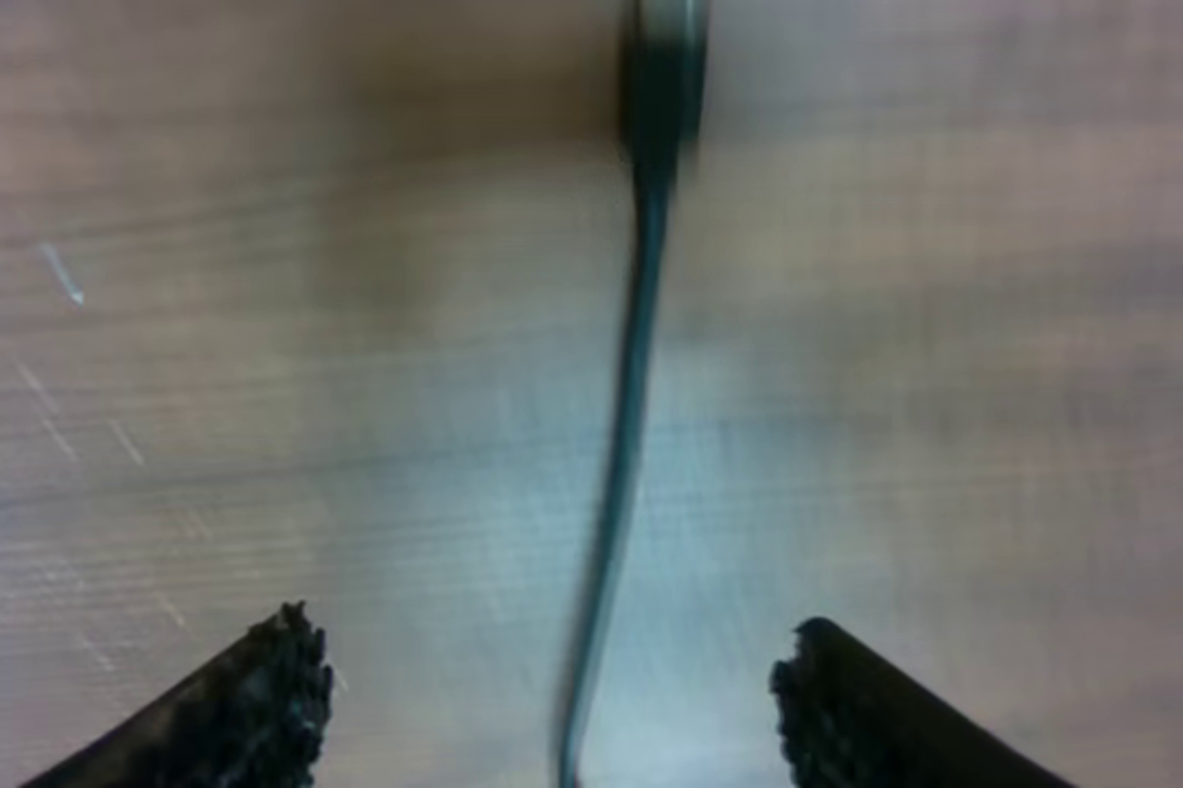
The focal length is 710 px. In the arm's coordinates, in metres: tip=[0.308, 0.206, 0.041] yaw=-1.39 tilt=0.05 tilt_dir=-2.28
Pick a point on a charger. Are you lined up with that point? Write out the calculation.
Charger: pixel (627, 375)
Where the gripper would land: (560, 461)
Gap right in the image ~ 0.013 m
Gap up in the image ~ 0.019 m
Image right, in the arm's axes = (cos(yaw), sin(yaw)) = (cos(-1.39), sin(-1.39)) = (0.180, -0.984)
Image up, in the arm's axes = (-sin(yaw), cos(yaw)) = (0.984, 0.180)
Move = gap right * image right + gap up * image up = 0.013 * (0.180, -0.984) + 0.019 * (0.984, 0.180) = (0.021, -0.009) m
Target = tip + move = (0.308, 0.206) + (0.021, -0.009) = (0.329, 0.197) m
Length of the move = sqrt(0.021**2 + (-0.009)**2) = 0.023 m
Lined up (within 0.02 m)? 0.023 >= 0.02, so no
